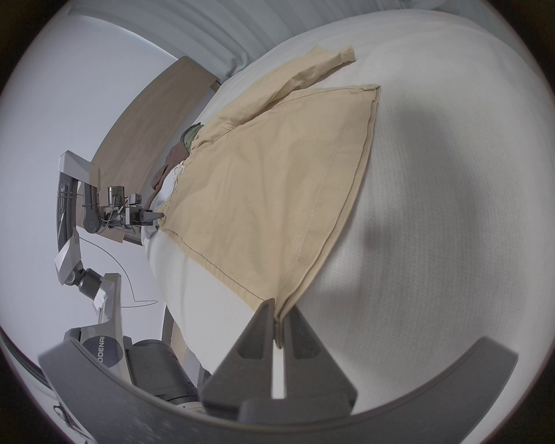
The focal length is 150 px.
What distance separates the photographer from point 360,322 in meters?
0.071

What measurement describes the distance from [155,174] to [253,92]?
58.7 centimetres

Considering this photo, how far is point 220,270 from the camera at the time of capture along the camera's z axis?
0.149m

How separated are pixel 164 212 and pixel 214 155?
9.54 inches

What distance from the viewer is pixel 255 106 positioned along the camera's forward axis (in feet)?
0.672

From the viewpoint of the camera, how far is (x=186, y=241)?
0.689 feet

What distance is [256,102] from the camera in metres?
0.201

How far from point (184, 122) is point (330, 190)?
1.280 meters

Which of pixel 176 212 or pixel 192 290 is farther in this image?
pixel 176 212

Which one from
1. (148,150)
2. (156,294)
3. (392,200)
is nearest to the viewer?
(392,200)

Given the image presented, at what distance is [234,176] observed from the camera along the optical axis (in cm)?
18.0

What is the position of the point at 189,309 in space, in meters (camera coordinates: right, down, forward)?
(-0.122, 0.123, 0.176)

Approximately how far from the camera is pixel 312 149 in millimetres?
120

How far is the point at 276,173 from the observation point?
136 mm

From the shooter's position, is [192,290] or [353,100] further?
[192,290]

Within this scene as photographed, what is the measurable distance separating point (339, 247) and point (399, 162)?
2.90 inches

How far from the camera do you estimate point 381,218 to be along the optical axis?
0.083 metres

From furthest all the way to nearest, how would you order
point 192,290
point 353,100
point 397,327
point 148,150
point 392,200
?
point 148,150
point 192,290
point 353,100
point 392,200
point 397,327

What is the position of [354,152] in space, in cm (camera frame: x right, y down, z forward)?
(5.8, -5.2, 9.8)

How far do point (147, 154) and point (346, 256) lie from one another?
1.184 metres

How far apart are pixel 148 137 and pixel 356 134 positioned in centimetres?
120.4

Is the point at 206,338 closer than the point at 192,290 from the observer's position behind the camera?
Yes

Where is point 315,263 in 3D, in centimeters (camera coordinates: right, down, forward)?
(2.5, 2.6, 9.3)
